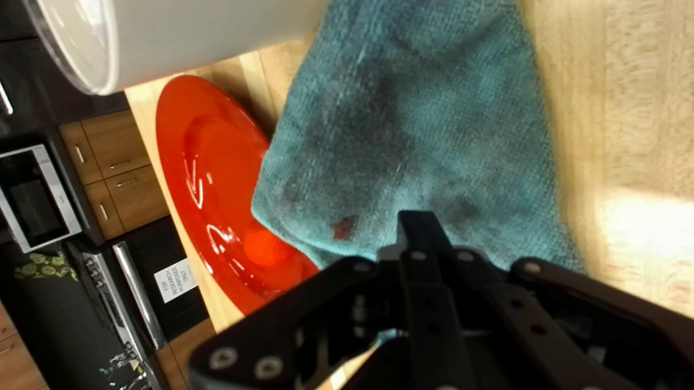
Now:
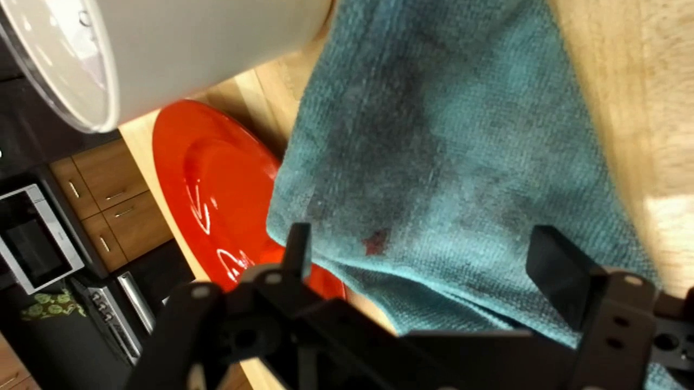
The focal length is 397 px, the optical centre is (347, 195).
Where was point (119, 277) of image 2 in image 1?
[114, 246]
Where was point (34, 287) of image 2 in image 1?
[31, 246]
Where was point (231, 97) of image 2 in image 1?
[234, 77]
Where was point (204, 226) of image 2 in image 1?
[197, 201]
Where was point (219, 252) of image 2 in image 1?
[208, 228]
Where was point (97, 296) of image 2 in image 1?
[91, 262]
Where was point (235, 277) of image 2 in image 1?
[222, 254]
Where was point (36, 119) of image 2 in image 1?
[50, 81]
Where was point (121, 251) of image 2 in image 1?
[119, 220]
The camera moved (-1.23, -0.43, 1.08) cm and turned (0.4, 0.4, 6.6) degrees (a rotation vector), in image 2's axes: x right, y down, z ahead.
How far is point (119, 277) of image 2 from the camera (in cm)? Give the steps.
Same point in image 1: (114, 246)
Lens distortion: small
Corrected for the turn = (114, 246) rotated by (-0.4, -0.4, -6.6) degrees = (118, 276)
Shift in x = 118 - 119 = -1 px, too small to triangulate
Depth by eye: about 221.2 cm
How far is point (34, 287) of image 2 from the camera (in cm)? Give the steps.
Same point in image 1: (31, 246)
Lens distortion: small
Corrected for the turn = (31, 246) rotated by (-0.4, -0.4, -6.6) degrees = (34, 286)
Shift in y = 286 - 287 = -1 px, too small to triangulate
Depth by eye: about 217.1 cm
